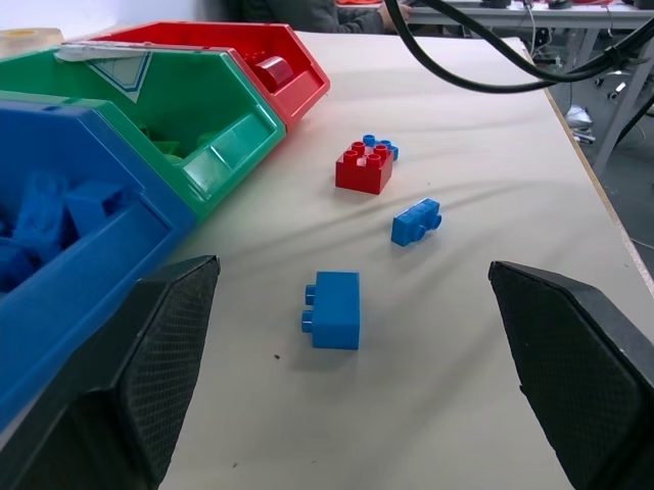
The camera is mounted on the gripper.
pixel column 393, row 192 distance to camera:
27 cm
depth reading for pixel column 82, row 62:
28 cm
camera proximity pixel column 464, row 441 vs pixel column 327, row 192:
Pixel column 464, row 441
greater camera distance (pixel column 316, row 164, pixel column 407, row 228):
Pixel column 316, row 164
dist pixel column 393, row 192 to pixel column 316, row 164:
7 cm
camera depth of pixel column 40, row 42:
51 cm
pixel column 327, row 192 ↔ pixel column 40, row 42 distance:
50 cm
